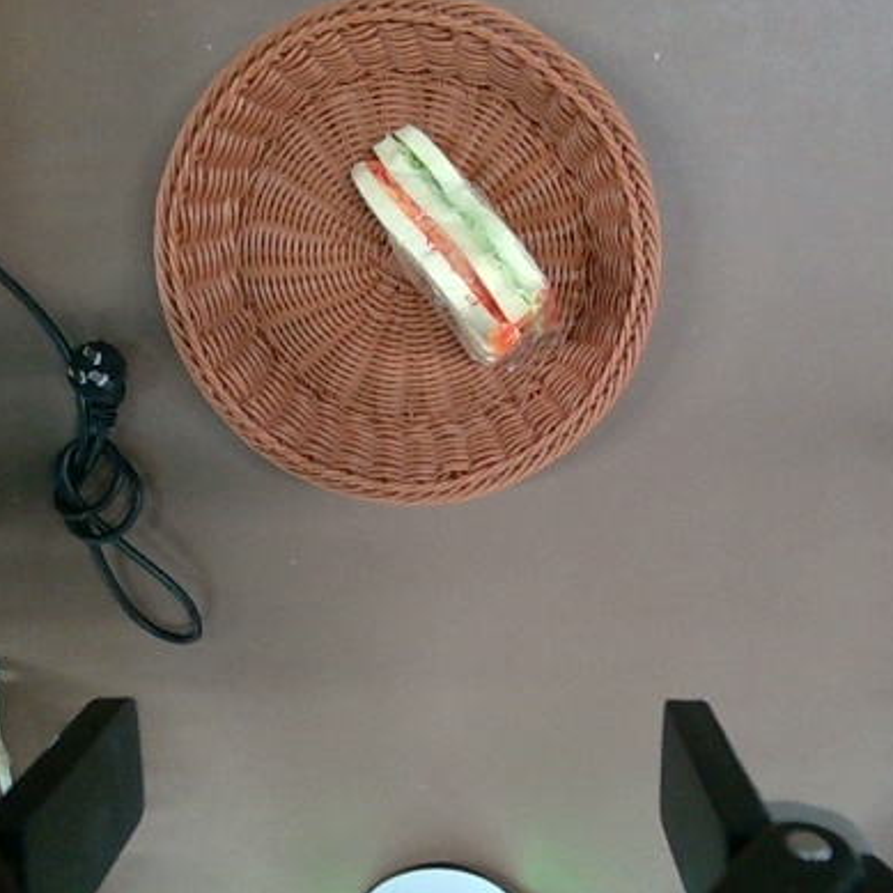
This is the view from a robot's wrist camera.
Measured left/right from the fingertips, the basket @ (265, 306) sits 11.8cm left.
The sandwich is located 34.2cm from the end effector's fingertips.
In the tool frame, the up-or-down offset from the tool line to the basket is 6.2cm up.
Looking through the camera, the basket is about 56.5cm away.
